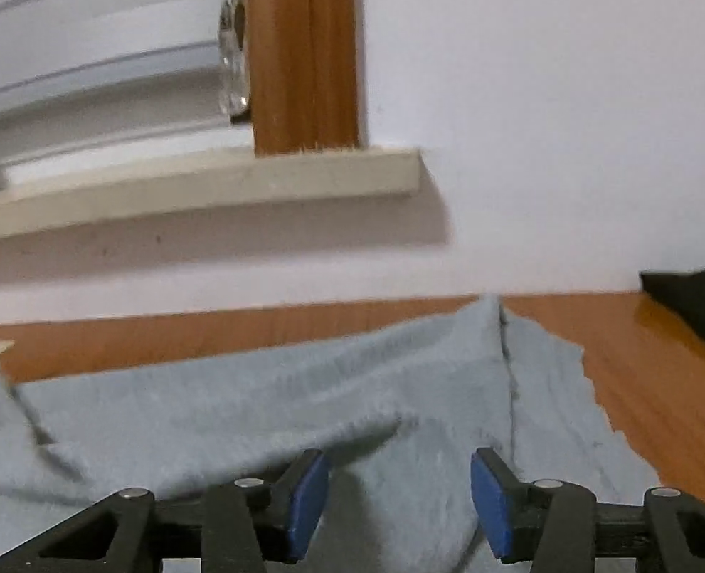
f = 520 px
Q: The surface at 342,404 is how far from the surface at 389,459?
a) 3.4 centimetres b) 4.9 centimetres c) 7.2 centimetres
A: b)
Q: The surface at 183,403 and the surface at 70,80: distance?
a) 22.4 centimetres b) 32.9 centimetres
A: b)
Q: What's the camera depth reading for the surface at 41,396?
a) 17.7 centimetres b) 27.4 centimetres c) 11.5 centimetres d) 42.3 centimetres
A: b)
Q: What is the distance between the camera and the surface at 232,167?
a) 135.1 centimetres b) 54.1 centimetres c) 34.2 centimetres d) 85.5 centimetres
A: c)
